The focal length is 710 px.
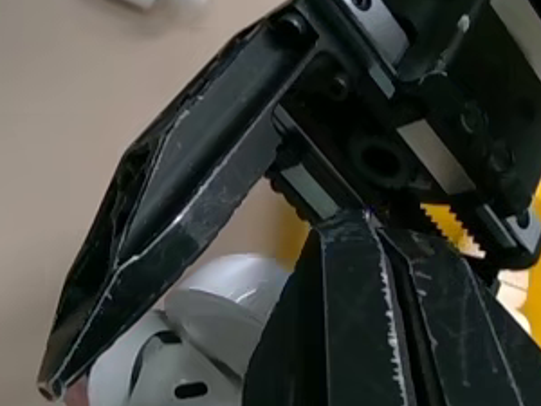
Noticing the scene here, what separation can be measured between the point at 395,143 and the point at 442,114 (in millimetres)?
12

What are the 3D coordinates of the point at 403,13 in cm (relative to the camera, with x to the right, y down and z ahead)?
(2.6, -3.7, 13.8)

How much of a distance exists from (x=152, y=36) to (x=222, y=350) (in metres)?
0.212

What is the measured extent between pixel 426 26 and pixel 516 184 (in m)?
0.038

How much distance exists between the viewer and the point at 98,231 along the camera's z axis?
0.406 feet

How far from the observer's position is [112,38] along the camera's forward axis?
1.023 feet

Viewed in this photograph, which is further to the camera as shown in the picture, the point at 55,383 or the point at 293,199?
the point at 293,199

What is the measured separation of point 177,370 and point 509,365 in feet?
0.286

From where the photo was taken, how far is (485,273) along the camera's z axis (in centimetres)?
15.7

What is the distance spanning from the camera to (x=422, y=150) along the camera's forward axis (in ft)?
0.453

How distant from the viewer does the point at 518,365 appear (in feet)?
0.220

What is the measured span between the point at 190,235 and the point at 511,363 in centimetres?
6.3

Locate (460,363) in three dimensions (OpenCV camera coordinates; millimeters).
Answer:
(18, 15, 65)

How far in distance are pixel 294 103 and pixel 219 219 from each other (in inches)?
1.12

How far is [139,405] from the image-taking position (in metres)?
0.141

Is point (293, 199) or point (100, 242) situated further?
point (293, 199)

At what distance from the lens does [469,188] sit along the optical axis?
145mm

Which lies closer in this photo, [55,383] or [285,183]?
[55,383]

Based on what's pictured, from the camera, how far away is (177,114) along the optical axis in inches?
4.85

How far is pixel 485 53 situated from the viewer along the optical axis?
0.134m

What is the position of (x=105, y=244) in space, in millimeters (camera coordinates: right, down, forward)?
(-27, 7, 119)
